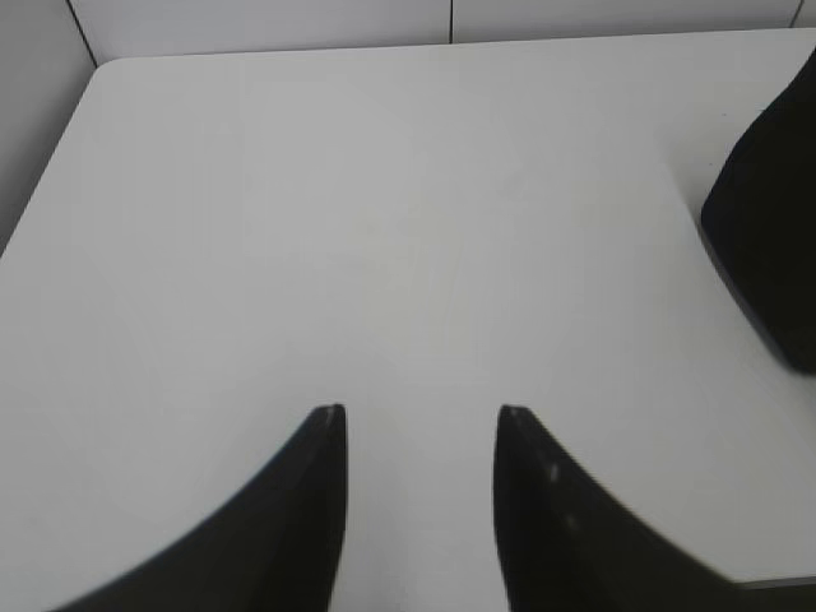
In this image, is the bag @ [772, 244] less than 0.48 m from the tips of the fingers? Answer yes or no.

yes

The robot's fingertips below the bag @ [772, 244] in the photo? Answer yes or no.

yes

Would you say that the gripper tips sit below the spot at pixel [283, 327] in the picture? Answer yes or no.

yes

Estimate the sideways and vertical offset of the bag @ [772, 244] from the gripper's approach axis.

right 0.202 m, down 0.031 m

